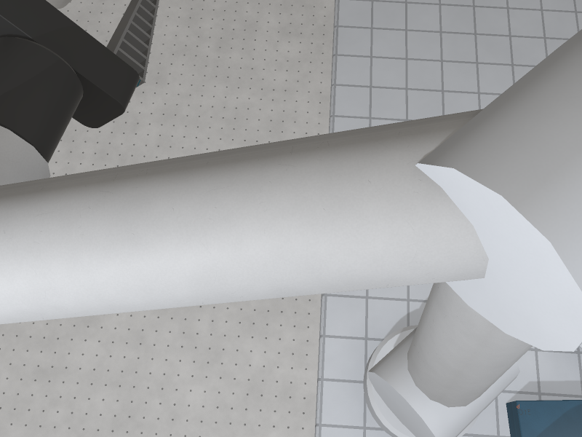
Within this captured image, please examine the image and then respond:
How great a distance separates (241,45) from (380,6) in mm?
781

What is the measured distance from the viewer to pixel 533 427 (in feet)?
1.83

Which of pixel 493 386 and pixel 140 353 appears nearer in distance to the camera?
pixel 493 386

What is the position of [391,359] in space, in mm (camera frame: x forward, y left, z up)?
(495, -82, -114)

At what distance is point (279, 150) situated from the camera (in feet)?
0.77

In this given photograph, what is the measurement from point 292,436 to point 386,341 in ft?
2.18

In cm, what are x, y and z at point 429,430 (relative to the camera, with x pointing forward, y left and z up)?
(46.5, -10.6, -16.2)

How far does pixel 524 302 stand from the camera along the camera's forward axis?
0.21 m

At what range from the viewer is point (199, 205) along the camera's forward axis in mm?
230

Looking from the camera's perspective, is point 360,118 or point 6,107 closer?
point 6,107

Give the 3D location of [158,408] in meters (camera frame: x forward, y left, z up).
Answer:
(1.185, 0.259, -0.370)

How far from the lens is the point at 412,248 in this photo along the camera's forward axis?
21.4 centimetres

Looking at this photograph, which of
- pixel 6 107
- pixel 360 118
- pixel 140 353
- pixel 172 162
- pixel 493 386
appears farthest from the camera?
pixel 140 353

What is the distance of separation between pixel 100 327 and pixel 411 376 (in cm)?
91.3

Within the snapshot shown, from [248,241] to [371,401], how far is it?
1.267 ft

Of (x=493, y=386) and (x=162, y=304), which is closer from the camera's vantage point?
(x=162, y=304)

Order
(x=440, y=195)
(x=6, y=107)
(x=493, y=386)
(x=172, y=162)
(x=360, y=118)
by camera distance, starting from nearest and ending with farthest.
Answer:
(x=440, y=195)
(x=172, y=162)
(x=6, y=107)
(x=493, y=386)
(x=360, y=118)

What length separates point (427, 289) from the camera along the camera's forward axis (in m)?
0.64

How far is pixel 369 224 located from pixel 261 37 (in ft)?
4.50

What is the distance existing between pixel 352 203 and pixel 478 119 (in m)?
0.05

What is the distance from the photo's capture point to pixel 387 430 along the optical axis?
0.57 meters

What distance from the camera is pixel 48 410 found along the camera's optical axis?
3.880 feet

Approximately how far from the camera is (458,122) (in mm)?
219
